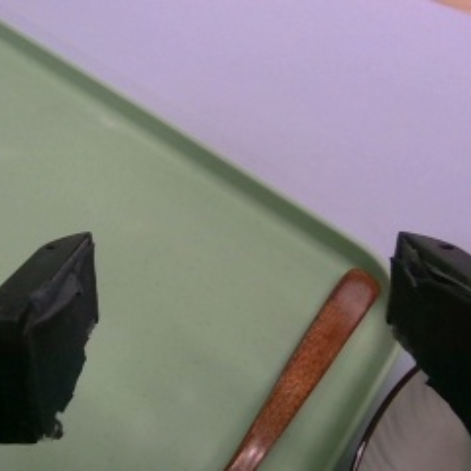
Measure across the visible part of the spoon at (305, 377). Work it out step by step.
Real span ≈ 1.3 cm
Edge pixels: (287, 365), (316, 385)
Span in the image = √((316 − 287)² + (385 − 365)²) = 35 px
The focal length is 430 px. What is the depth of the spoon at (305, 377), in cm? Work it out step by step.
Depth = focal length × real span / span in the image = 430 × 1.3 / 35 = 16.0 cm
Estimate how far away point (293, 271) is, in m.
0.192
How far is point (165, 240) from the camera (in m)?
0.199
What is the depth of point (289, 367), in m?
0.165
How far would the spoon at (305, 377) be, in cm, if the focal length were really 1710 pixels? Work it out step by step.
Depth = focal length × real span / span in the image = 1710 × 1.3 / 35 = 63.5 cm
